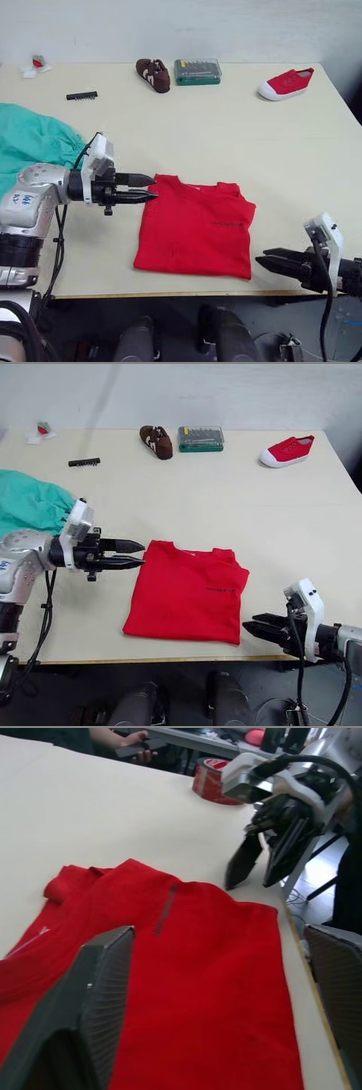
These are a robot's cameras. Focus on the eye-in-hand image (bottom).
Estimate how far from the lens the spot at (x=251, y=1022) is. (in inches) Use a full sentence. In camera coordinates, the spot at (x=251, y=1022) has a depth of 8.1 in.
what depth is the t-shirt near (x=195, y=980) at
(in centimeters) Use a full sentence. The estimated depth of the t-shirt near (x=195, y=980) from the camera is 22.7 cm.
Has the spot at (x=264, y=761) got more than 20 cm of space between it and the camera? yes
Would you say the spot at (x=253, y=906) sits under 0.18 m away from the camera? no
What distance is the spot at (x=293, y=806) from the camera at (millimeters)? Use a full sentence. Relative to the camera, the spot at (x=293, y=806) sits at a depth of 288 mm.
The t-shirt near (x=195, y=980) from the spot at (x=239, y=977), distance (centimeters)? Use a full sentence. The Euclidean distance from the t-shirt near (x=195, y=980) to the spot at (x=239, y=977) measures 3.6 cm.
